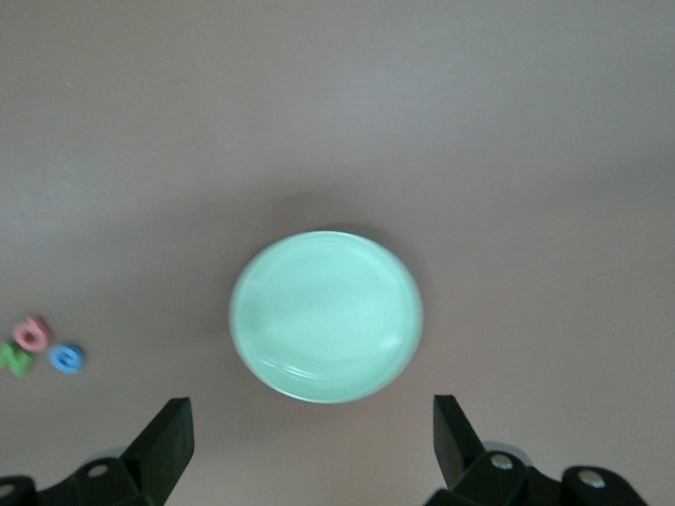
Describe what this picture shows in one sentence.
A round mint-green dish sits on a plain grey surface, with three small pink, green and blue letter-like pieces to its left and two black gripper fingers at the bottom edge.
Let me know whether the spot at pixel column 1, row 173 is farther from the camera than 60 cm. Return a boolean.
False
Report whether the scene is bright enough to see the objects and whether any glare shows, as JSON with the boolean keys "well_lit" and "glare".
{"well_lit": true, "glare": true}
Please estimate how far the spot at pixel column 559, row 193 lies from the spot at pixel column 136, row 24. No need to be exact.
45 cm
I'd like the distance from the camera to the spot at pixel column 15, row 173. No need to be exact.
41 cm
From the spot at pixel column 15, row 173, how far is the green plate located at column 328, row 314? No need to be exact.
36 cm
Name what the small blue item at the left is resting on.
a plain grey surface
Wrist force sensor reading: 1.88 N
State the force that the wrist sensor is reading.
1.88 N
